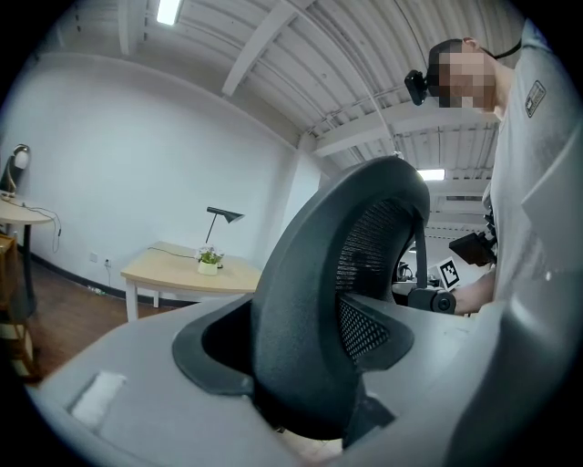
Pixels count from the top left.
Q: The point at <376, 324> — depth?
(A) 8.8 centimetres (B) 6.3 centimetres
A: (B)
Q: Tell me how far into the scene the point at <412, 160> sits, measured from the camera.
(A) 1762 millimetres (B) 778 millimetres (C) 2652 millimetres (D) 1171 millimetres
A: (A)
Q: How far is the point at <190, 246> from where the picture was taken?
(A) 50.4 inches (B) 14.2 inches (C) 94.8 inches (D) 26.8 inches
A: (A)
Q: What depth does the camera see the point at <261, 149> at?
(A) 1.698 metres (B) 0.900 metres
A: (A)
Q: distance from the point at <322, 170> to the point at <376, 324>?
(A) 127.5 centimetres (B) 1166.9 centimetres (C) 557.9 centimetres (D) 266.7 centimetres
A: (D)
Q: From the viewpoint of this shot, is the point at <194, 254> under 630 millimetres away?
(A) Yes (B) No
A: (B)
